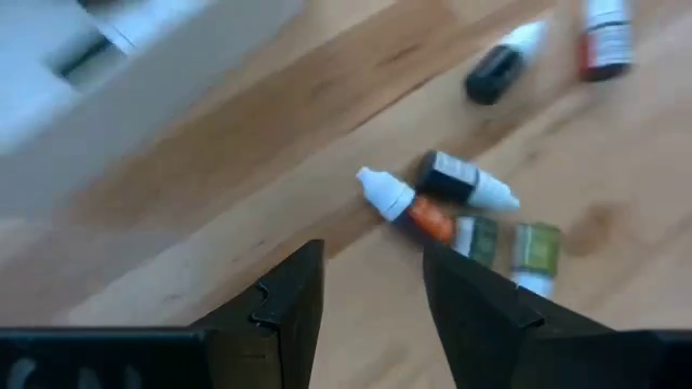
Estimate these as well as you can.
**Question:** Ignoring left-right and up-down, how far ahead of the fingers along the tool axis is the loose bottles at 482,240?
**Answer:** 4.5 centimetres.

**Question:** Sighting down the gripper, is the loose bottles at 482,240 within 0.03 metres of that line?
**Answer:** No.

